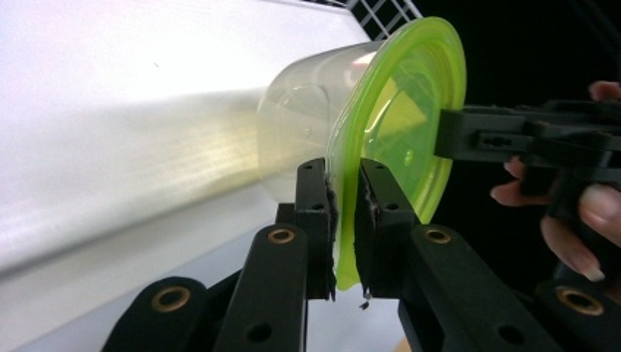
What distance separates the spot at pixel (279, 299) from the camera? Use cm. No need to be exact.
5 centimeters
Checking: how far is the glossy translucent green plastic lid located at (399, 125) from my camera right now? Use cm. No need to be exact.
17 centimeters
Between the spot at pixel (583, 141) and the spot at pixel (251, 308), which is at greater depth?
the spot at pixel (583, 141)
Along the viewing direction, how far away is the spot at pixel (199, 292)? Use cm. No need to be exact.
6 centimeters
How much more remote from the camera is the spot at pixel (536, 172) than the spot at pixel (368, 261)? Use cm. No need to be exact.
10 centimeters
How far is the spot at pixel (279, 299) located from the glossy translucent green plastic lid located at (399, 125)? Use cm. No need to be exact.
13 centimeters
